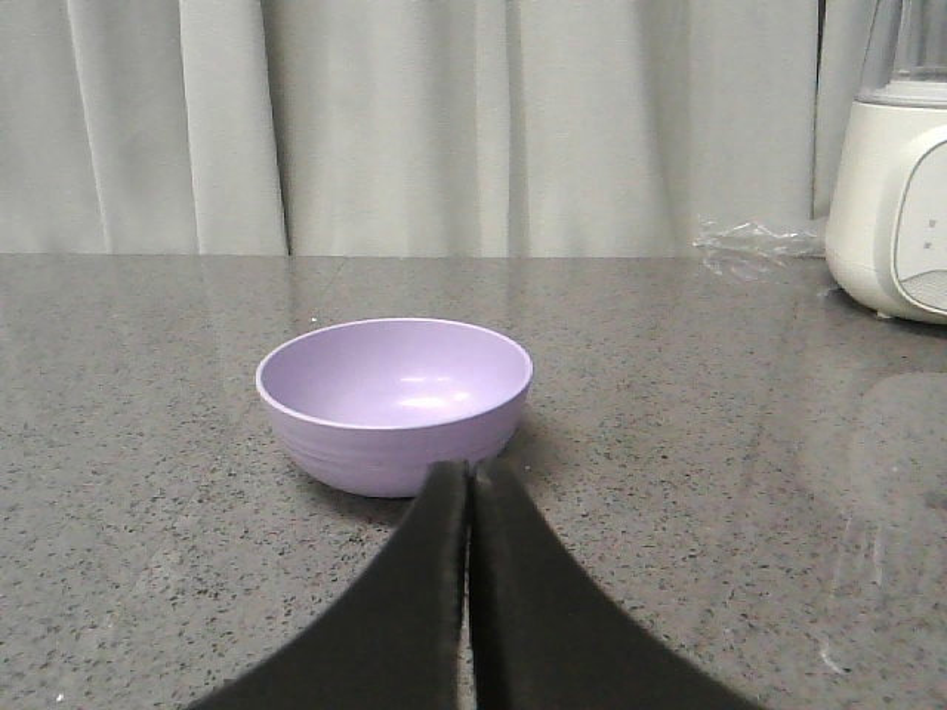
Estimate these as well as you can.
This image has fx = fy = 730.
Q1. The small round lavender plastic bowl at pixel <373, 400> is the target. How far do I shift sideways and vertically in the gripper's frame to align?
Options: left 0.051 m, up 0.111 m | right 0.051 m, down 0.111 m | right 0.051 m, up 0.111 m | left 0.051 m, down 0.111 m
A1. left 0.051 m, down 0.111 m

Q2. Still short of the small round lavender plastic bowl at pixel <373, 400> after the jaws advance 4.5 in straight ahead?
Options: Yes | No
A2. Yes

